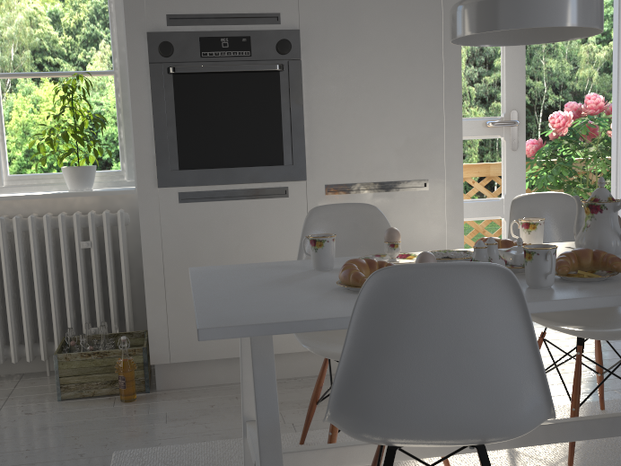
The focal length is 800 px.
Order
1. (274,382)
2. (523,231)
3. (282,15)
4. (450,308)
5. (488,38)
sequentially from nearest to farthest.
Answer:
1. (450,308)
2. (274,382)
3. (488,38)
4. (523,231)
5. (282,15)

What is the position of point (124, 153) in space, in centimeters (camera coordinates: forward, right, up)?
(384, -89, 38)

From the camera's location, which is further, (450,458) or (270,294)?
(450,458)

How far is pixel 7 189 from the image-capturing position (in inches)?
148

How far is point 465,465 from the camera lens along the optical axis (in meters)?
2.42

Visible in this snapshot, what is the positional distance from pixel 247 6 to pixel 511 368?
7.22 ft

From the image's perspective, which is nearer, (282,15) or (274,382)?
(274,382)

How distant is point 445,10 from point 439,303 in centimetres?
225

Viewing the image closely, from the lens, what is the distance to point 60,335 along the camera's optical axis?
11.9 feet

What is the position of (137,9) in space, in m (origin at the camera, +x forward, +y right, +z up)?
(3.14, -0.67, 0.87)

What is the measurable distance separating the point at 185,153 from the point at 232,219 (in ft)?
1.08

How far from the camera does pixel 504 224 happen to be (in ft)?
14.4

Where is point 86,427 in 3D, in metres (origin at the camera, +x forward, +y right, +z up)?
(2.94, -0.83, -0.72)

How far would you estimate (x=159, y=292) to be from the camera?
10.7 feet

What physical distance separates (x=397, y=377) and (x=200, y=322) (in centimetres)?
42

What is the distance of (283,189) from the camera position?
10.9 feet

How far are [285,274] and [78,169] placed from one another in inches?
70.6

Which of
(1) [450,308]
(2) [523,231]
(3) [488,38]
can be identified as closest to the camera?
(1) [450,308]

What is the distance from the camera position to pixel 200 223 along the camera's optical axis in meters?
3.27

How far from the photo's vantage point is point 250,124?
3.26 m

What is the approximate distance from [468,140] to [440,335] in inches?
483

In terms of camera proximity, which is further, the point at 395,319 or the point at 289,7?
the point at 289,7

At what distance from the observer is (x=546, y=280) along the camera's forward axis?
178 centimetres
